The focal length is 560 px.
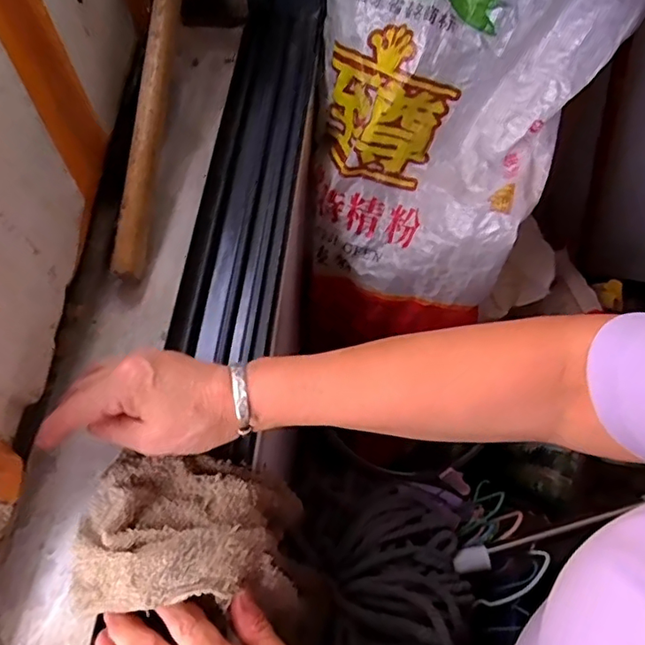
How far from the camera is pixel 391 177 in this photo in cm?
57.8

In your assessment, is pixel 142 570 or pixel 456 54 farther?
pixel 456 54

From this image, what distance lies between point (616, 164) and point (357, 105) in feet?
2.746

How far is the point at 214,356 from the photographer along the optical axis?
1.518ft

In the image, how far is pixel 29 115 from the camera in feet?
1.300

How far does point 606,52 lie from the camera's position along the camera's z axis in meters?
0.485

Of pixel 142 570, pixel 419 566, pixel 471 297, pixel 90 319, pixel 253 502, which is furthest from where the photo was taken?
pixel 419 566

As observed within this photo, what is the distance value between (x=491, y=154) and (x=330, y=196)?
6.79 inches

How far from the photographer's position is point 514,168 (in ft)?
1.773

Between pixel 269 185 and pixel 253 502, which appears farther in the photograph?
pixel 269 185

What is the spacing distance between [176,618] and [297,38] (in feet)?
1.870

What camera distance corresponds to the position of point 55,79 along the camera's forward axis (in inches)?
16.71

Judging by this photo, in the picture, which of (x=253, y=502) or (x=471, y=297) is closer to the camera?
(x=253, y=502)

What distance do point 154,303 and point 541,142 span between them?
396mm

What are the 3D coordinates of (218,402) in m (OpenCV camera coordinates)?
(-0.064, 0.049, 0.344)

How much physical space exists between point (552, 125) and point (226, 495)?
0.460 metres

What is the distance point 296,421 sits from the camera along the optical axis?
0.354 metres

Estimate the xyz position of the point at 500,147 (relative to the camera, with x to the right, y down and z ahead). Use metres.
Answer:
(0.175, -0.172, 0.538)

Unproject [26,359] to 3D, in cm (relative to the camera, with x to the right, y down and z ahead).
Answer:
(-20.6, 2.6, 39.9)

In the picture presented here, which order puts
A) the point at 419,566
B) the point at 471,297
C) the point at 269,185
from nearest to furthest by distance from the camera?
the point at 269,185, the point at 471,297, the point at 419,566

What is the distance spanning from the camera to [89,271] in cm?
48.5

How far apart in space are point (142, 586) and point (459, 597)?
0.454m

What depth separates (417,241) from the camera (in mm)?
569
